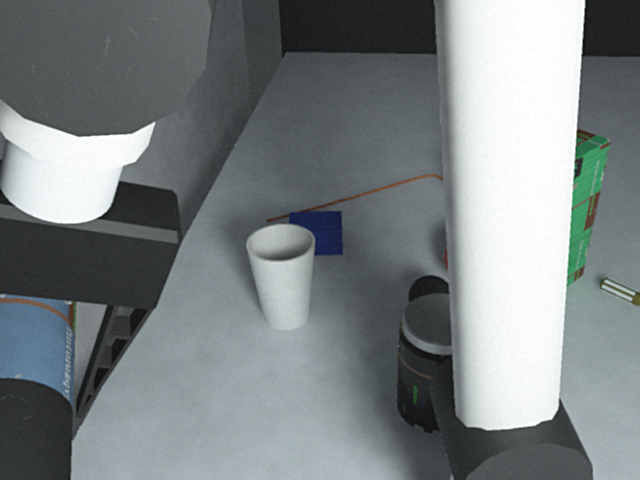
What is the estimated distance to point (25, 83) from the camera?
0.865ft

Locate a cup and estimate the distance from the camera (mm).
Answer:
(284, 276), 843 mm

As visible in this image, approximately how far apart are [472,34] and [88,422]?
63.3 cm

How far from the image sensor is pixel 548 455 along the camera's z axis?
0.461m

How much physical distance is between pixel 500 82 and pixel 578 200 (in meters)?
0.583

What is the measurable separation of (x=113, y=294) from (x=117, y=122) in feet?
0.463

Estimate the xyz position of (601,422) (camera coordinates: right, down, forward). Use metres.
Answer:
(0.300, 0.194, 0.759)

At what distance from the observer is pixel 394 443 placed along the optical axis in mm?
745

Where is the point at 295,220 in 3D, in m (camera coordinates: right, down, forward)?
(-0.036, -0.028, 1.039)

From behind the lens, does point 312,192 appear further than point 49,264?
Yes

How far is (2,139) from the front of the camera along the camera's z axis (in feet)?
2.604

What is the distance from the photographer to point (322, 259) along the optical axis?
1028 mm

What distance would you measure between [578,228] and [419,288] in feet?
0.717

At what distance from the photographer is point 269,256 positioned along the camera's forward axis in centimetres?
90.9

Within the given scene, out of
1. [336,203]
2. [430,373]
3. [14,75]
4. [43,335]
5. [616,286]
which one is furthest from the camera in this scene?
[336,203]

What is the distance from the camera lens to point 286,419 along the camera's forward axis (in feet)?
2.552

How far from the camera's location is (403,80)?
159.8 cm

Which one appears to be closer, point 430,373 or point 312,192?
point 430,373
